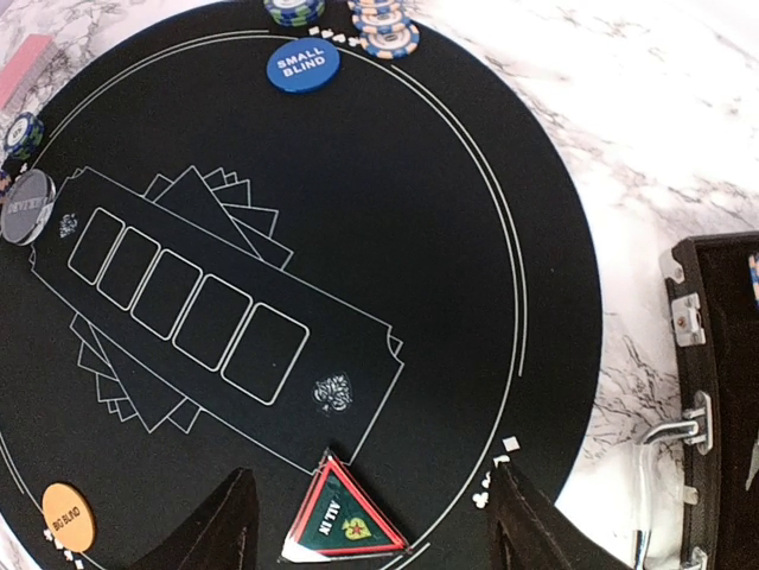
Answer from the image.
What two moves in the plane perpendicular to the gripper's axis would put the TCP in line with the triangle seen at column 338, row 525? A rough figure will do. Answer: left 17 mm, down 101 mm
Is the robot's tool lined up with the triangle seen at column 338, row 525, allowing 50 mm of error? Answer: no
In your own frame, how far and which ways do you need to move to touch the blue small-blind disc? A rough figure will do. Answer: left 43 mm, up 110 mm, forward 218 mm
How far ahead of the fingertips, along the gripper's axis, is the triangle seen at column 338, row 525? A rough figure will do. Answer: around 48 mm
